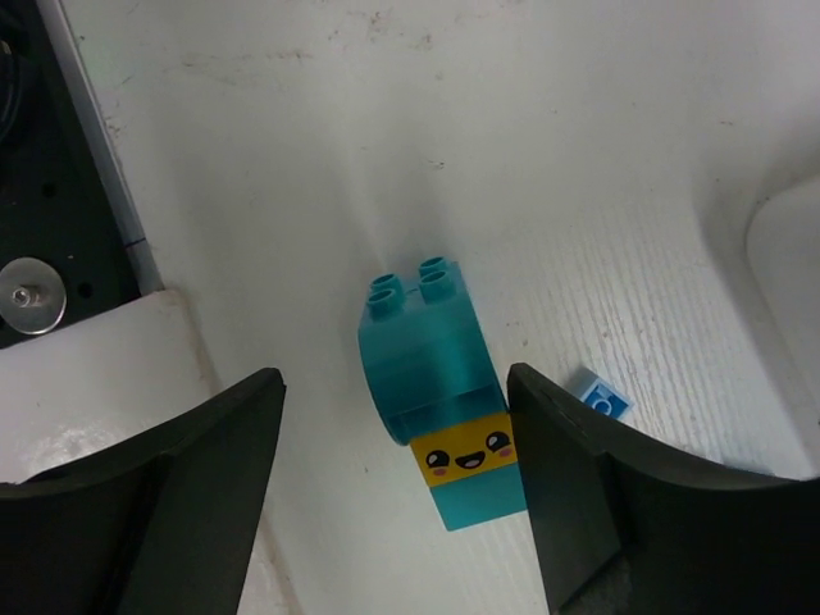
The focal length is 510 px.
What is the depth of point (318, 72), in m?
0.182
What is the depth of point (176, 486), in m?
0.081
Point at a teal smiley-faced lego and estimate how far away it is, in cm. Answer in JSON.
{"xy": [429, 372], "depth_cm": 12.8}
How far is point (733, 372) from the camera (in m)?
0.177
